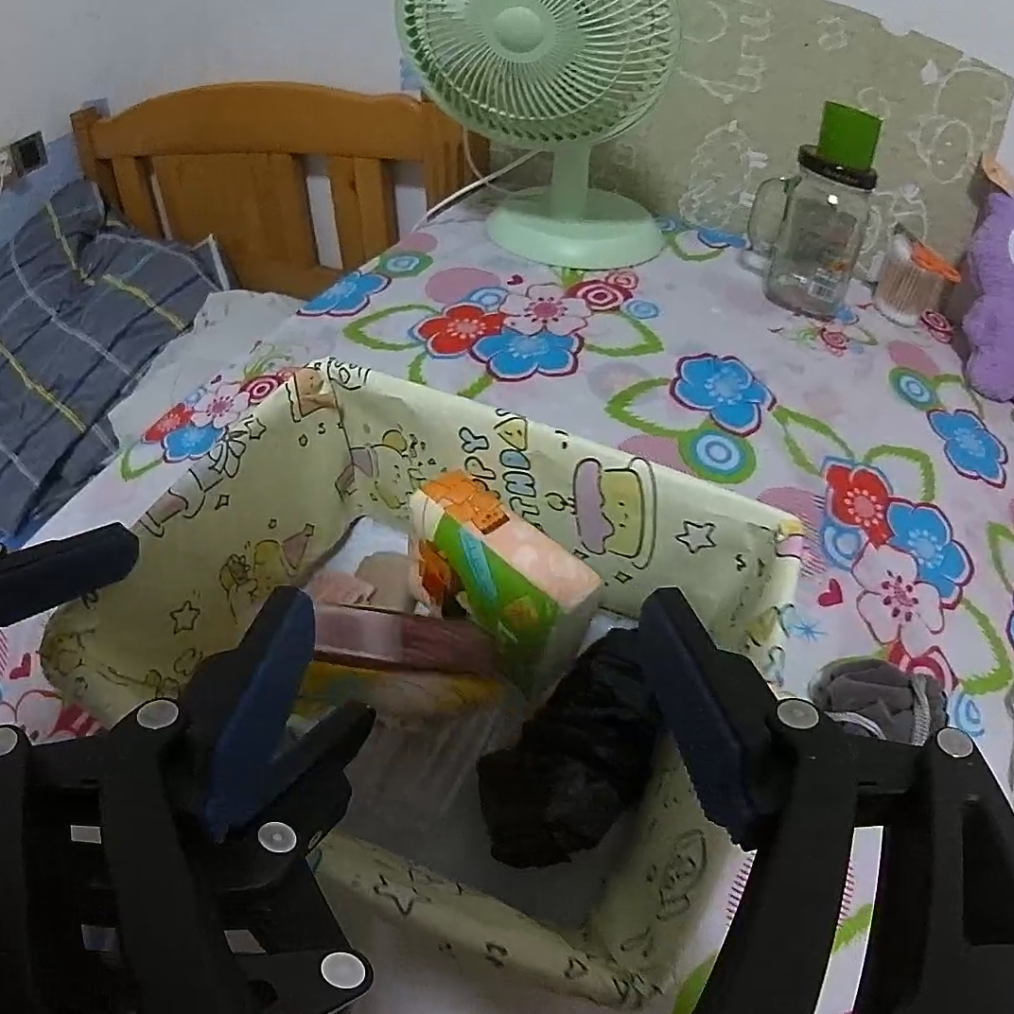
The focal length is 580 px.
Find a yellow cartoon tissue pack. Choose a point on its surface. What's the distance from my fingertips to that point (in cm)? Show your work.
Where the fingertips would meet: pixel (480, 607), depth ≈ 12.9 cm
Yellow cartoon tissue pack: pixel (514, 578), depth ≈ 17.7 cm
Ahead = object depth - fingertip depth = 17.7 - 12.9 = 4.8 cm
Right of the fingertips ≈ 1.1 cm
Down from the fingertips ≈ 0.4 cm
Straight-line distance = √(ahead² + right² + down²) = √(4.8² + 1.1² + 0.4²) = 4.9 cm
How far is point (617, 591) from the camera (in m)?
0.22
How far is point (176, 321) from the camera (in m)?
0.77
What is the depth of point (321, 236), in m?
0.83
